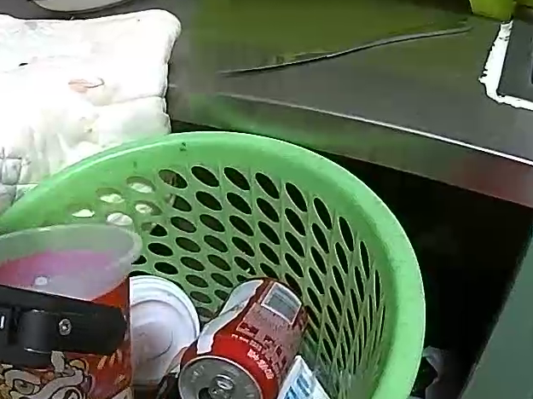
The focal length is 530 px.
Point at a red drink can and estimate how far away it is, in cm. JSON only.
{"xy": [233, 373], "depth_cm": 30.1}
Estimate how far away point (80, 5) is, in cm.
46.2
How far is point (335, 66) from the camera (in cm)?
35.4
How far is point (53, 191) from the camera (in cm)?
32.2
